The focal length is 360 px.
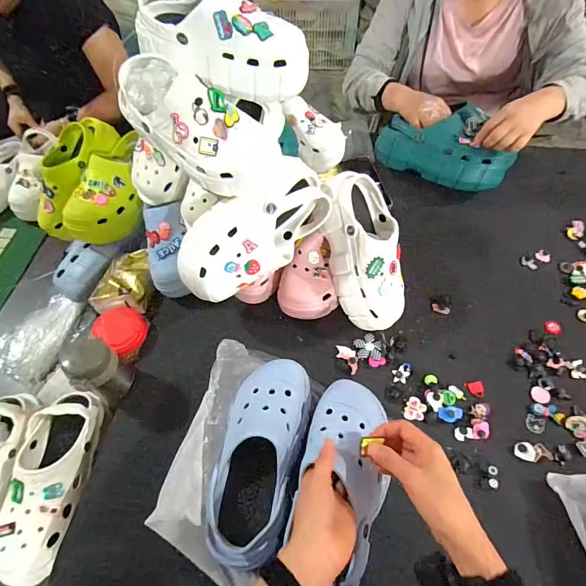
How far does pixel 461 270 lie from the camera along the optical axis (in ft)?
2.328

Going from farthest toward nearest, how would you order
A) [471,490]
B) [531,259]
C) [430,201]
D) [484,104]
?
[484,104] > [430,201] > [531,259] > [471,490]

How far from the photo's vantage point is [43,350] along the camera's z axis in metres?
0.727

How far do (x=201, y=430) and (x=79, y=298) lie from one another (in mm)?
431

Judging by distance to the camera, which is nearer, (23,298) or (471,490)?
(471,490)

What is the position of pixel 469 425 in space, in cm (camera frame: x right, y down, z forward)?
(26.5, 19.8, 54.6)

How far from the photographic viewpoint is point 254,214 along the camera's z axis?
1.717 ft

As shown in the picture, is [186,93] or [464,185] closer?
[186,93]

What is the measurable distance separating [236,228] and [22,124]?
1.003 meters

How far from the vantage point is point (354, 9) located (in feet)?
6.679

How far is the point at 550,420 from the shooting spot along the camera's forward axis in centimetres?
54.8

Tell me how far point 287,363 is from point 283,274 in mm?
157

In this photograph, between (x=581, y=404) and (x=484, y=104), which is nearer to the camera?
(x=581, y=404)

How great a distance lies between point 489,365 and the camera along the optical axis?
599 millimetres

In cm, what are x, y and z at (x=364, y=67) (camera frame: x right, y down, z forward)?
(17.5, -54.8, 88.5)

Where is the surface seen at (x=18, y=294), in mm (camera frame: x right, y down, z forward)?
(-621, 4, 825)

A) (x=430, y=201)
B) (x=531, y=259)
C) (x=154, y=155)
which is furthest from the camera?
(x=430, y=201)

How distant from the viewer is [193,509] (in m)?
0.414

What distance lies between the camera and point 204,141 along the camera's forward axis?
1.546 feet

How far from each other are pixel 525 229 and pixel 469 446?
0.457m

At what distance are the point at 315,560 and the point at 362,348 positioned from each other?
1.099 feet

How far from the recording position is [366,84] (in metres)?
0.847

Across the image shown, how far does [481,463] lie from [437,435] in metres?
0.067
